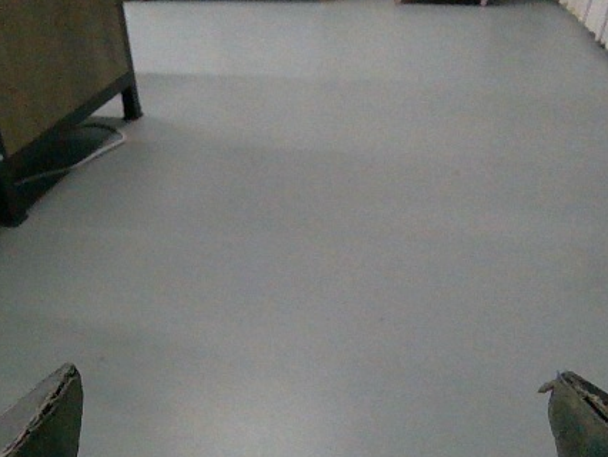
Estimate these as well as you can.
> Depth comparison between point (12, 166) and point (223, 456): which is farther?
point (12, 166)
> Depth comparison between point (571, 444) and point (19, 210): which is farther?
point (19, 210)
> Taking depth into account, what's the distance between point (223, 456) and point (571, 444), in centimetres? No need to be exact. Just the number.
66
